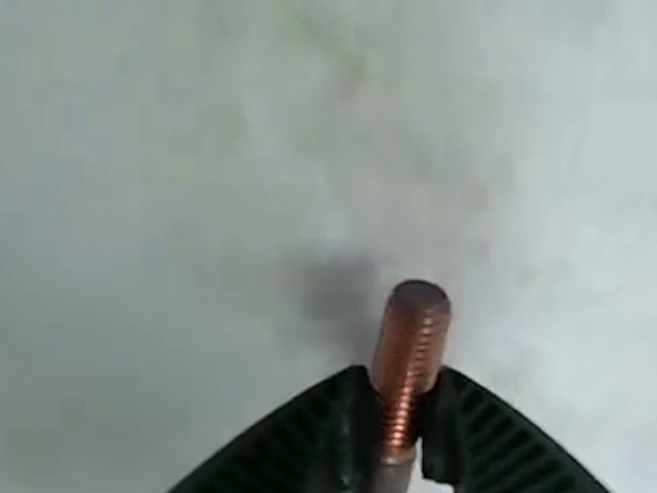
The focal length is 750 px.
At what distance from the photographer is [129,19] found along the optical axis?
0.12 m

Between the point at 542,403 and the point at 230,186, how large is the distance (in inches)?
2.61

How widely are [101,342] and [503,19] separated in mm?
86

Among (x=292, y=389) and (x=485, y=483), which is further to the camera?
(x=292, y=389)

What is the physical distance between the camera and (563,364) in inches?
5.04

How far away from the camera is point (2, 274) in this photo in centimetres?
13.6

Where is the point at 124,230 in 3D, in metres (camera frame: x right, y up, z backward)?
(-0.033, 0.002, -0.130)

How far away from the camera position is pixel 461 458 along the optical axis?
10.6 cm

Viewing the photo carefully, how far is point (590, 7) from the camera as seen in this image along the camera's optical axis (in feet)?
0.35

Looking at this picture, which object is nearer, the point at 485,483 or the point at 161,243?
the point at 485,483

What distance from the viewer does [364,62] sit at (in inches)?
4.51

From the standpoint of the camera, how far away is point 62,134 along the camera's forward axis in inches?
4.97

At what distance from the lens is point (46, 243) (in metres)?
0.13

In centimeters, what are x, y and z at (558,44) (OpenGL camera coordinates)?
(3.4, 3.0, -10.9)

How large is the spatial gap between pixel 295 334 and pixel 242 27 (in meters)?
0.05

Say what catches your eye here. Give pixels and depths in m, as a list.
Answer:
- copper bolt (411, 331): 0.116 m
